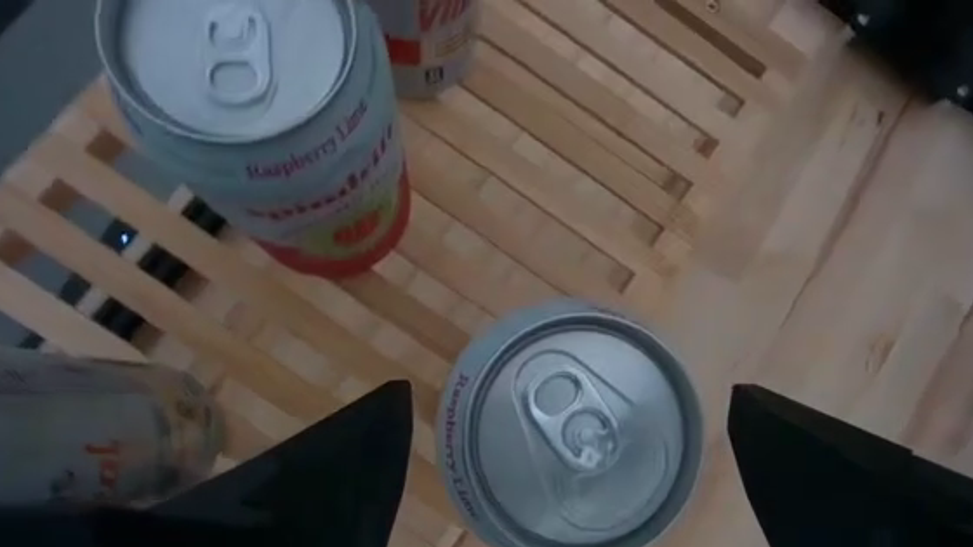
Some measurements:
Relative to the gripper, is the can near (252, 80) on the left? (Y/N)
Y.
Which direction, up or down in its own view, must the hand go to point right at the can near (252, 80)?
up
If the end effector travels 17 millimeters straight along where it's pointed, does it stop short of the can near (252, 80)? (Y/N)
Y.
